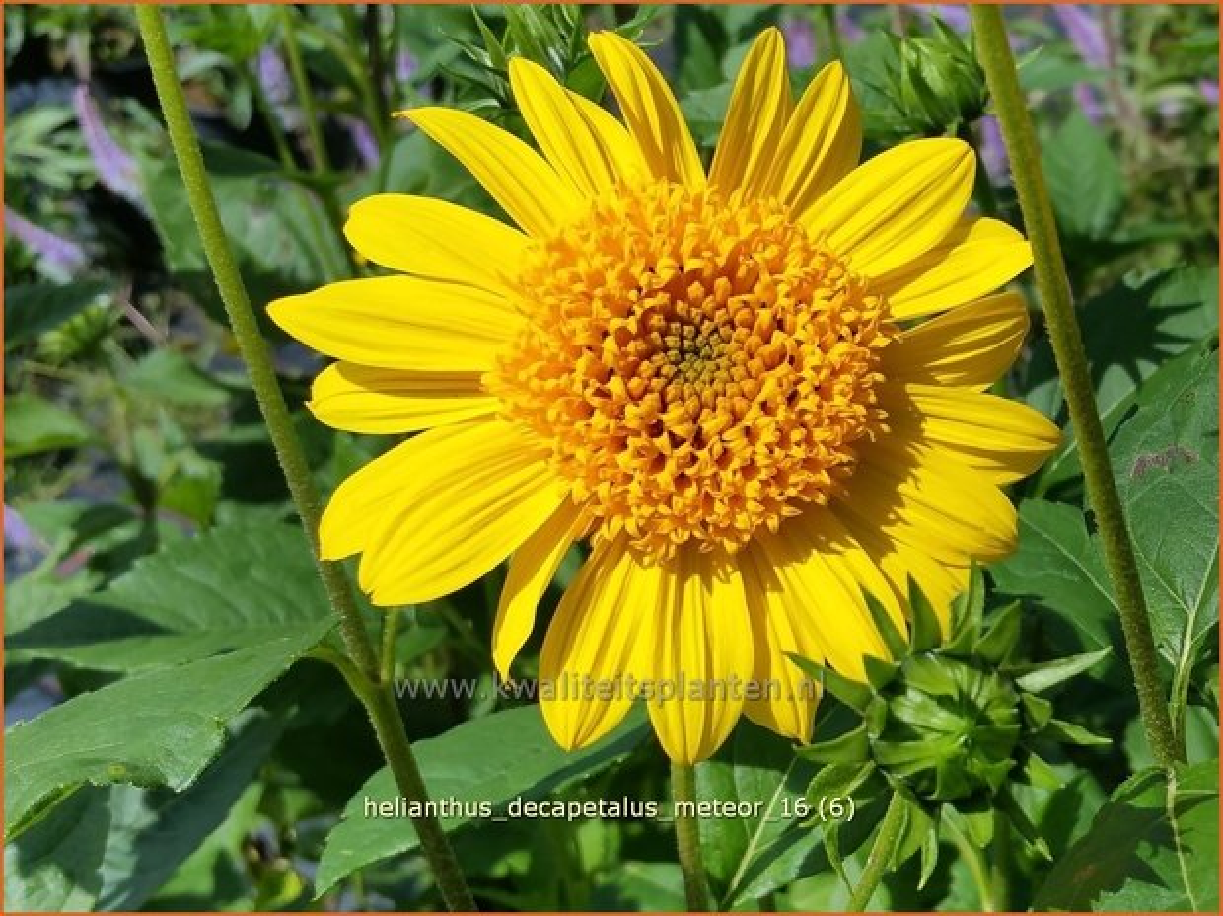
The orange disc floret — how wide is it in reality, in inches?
1.5

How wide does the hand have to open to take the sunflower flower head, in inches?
3.0

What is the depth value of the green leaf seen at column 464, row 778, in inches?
9.7

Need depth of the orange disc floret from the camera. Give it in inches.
8.9

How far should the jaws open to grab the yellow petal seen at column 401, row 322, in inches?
0.4

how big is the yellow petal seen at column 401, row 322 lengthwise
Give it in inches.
1.0

